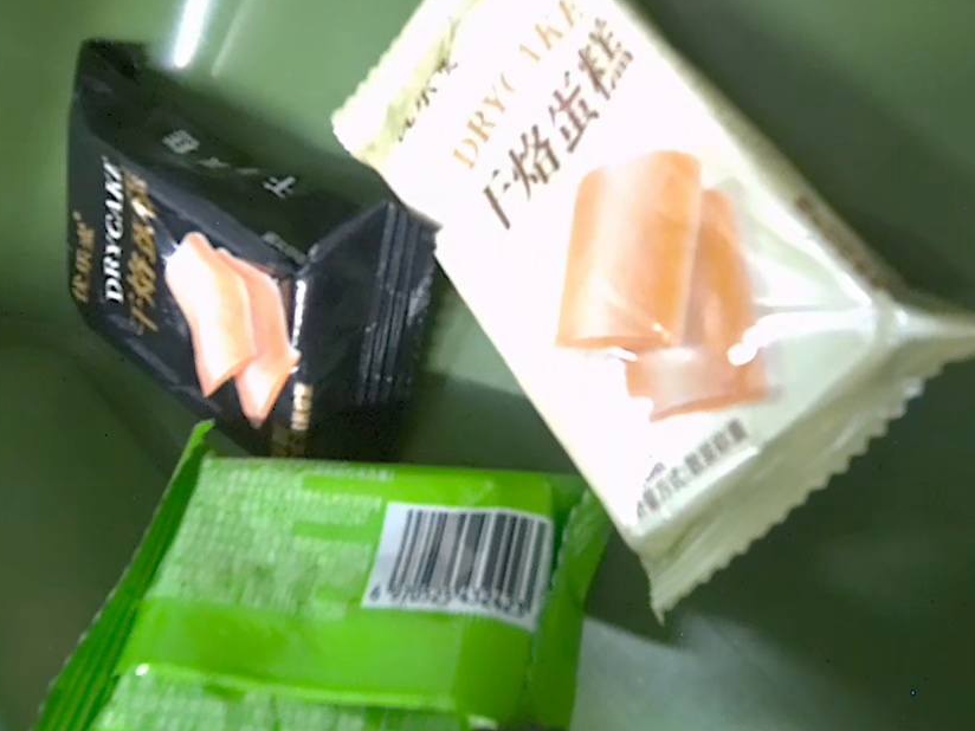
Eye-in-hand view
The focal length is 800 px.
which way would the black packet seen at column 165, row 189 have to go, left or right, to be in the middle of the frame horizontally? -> right
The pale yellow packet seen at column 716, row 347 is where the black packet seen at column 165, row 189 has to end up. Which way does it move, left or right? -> right
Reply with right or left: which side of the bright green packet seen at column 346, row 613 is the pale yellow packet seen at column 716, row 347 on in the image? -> right
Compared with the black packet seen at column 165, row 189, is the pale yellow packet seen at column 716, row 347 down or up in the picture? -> down
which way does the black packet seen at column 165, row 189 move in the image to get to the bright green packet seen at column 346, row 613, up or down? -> down
